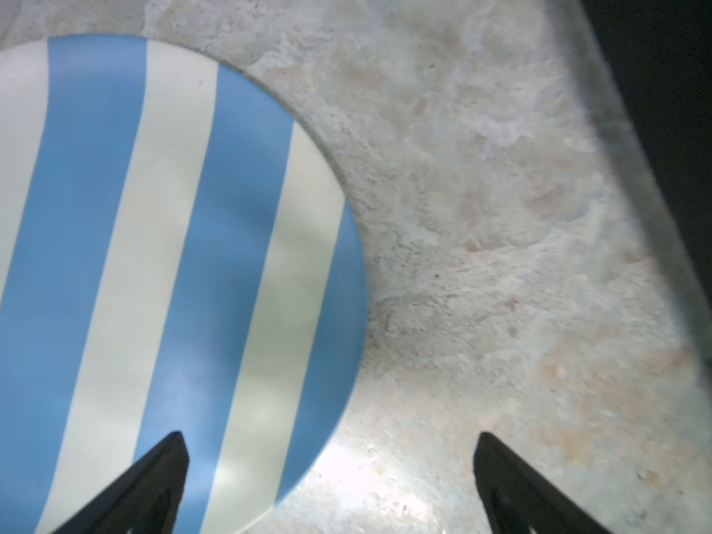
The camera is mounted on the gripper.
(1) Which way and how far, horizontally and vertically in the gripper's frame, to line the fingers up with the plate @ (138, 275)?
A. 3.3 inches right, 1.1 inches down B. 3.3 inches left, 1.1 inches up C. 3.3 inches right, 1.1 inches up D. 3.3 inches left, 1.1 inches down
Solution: B
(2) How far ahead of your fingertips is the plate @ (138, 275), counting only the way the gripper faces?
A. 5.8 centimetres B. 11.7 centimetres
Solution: A
